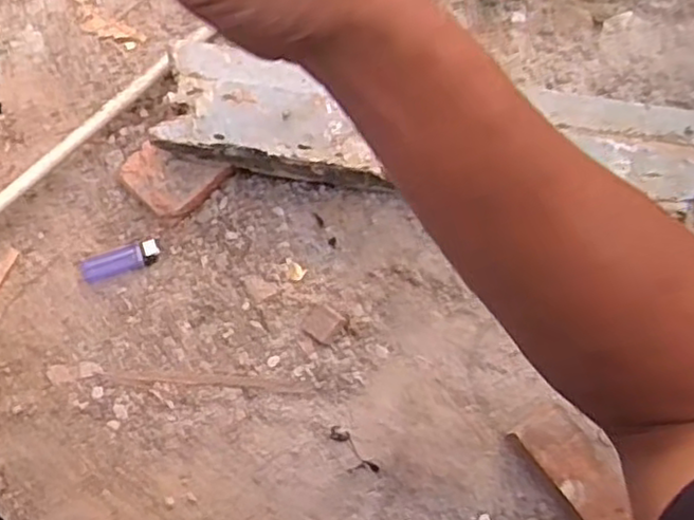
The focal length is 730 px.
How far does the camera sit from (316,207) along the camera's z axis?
0.755 metres

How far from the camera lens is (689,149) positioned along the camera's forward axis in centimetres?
72.4

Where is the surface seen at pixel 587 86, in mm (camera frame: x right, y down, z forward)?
(247, -179, 832)

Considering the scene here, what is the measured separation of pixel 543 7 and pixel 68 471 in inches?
27.44

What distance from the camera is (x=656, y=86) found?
83.9 centimetres

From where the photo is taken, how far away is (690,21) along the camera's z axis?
879mm

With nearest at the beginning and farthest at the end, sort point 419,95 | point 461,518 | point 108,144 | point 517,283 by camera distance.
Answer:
1. point 419,95
2. point 517,283
3. point 461,518
4. point 108,144

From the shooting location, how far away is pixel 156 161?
73.2 centimetres

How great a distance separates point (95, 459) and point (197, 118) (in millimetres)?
344

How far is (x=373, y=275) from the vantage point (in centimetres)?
72.4

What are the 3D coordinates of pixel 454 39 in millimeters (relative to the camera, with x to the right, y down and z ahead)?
(34, -73, 261)

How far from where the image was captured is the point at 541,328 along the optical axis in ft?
1.106

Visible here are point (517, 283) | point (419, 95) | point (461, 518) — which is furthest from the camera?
point (461, 518)

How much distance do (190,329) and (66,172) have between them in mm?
220

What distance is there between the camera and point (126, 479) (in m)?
0.666

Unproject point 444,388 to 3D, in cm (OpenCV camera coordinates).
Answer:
(8.9, 12.2, 69.4)

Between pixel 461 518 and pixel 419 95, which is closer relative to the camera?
pixel 419 95

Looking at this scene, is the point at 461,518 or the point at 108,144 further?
the point at 108,144

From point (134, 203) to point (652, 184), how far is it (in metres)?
0.492

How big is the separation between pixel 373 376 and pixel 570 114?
0.309 meters

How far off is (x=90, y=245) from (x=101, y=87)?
18.0 centimetres

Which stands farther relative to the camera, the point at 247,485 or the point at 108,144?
the point at 108,144

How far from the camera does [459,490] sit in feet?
2.202
